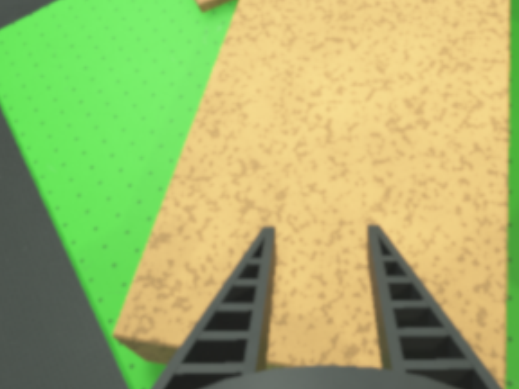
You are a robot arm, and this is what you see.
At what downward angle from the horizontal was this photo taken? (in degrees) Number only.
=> 58
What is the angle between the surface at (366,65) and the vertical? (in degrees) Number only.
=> 90
